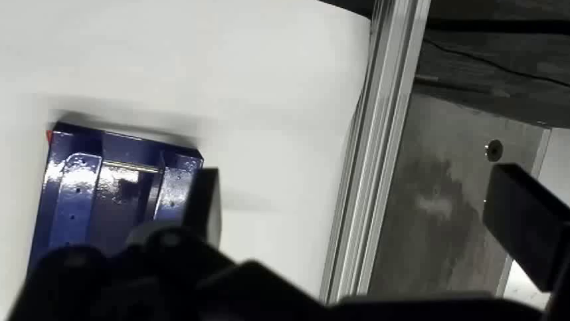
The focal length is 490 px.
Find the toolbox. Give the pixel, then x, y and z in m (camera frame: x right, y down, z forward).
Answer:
[76, 194], at (-0.175, 0.028, 0.408)

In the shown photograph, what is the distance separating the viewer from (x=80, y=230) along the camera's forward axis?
0.414 metres

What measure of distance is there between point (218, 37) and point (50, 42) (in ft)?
0.454

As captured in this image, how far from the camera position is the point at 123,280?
10.2 cm

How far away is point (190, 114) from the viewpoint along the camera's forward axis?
445mm

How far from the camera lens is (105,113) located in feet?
1.387

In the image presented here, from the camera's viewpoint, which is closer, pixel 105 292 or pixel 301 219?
pixel 105 292

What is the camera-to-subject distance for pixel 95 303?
95 millimetres

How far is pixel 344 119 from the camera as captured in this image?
0.489m

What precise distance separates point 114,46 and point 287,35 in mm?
154

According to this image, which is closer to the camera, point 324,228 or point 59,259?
point 59,259

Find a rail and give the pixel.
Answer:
(381, 128)

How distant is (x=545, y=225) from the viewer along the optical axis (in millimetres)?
125

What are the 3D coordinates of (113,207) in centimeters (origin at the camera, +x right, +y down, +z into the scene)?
(-14.9, 4.1, 42.2)

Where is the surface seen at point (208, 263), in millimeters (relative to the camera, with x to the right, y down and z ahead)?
(-16, 22, 101)

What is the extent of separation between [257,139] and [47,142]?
18.3cm

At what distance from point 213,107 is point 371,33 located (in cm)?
17.2

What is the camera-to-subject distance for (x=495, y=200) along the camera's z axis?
0.154m
